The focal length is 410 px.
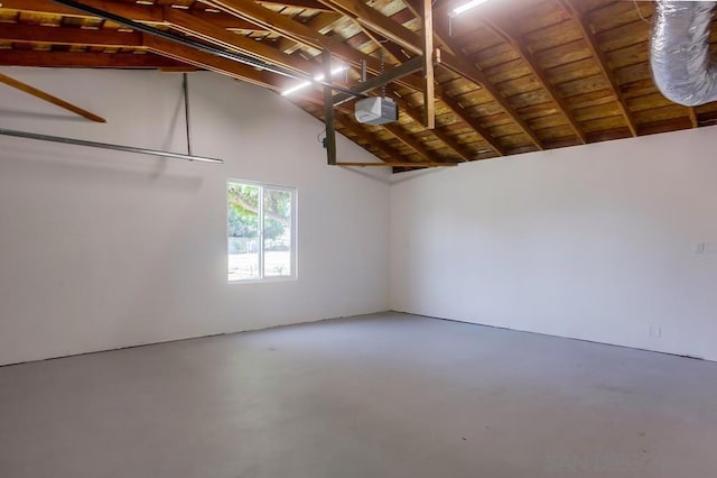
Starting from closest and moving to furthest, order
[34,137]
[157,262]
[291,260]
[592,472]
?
[592,472] < [34,137] < [157,262] < [291,260]

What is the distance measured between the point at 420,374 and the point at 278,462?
2110 mm

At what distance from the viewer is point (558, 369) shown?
4512mm

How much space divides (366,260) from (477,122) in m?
3.37

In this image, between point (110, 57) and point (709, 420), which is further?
point (110, 57)

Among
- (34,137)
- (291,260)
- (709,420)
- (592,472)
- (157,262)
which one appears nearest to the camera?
(592,472)

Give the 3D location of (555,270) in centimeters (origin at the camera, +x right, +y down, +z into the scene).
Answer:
(301, 49, 627)

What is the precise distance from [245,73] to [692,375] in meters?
6.22

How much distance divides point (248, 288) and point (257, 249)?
2.25ft

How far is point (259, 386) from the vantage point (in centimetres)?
392

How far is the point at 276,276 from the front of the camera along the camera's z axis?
7.02m

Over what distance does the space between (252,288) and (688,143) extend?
20.9 ft

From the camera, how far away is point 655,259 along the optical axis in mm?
5359

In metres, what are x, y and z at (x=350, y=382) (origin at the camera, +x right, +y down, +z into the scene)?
(-0.08, 1.41, 4.05)

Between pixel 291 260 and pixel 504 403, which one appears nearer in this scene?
pixel 504 403

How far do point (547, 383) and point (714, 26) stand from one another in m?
3.81

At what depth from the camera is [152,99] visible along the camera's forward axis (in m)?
5.68

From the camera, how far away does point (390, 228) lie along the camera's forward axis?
28.5 ft

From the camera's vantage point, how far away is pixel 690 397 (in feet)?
12.2

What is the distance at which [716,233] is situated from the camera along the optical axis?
16.2ft

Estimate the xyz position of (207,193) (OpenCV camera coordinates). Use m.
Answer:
(-2.27, -0.68, 6.17)

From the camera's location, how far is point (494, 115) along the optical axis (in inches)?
242
